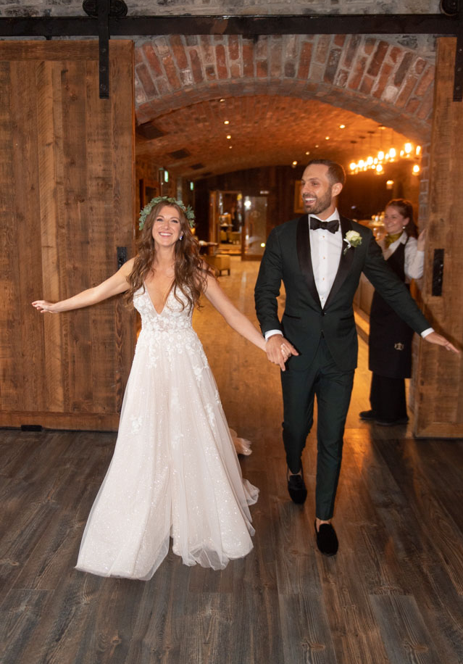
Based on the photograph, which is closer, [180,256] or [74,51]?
[180,256]

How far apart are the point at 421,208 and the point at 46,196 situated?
8.99 feet

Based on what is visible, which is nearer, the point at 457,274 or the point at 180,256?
the point at 180,256

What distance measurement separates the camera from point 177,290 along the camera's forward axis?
3.10 metres

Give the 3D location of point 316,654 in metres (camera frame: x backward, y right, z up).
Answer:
(-2.35, 0.32, -1.20)

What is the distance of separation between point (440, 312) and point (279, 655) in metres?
2.83

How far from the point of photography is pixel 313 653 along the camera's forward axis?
236 centimetres

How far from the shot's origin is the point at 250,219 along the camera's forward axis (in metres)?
21.7

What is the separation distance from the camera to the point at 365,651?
237 centimetres

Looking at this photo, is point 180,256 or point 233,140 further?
point 233,140

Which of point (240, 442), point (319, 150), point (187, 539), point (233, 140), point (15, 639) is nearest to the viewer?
point (15, 639)

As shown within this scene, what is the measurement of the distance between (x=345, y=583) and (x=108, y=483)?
1.17m

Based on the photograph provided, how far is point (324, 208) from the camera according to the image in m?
3.12

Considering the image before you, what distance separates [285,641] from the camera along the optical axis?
242 cm

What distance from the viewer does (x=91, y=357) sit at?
4.65m

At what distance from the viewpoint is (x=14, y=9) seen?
171 inches

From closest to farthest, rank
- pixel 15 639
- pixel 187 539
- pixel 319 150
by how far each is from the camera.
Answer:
pixel 15 639 < pixel 187 539 < pixel 319 150

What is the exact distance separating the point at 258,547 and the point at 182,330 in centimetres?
113

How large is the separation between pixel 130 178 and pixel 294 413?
2.08 meters

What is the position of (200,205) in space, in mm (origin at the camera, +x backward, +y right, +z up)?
(-22038, -1090, 4418)

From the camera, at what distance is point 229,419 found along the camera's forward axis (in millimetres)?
5040

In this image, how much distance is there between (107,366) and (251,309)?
571 centimetres

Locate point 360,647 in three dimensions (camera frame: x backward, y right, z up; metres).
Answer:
(-2.39, 0.49, -1.19)
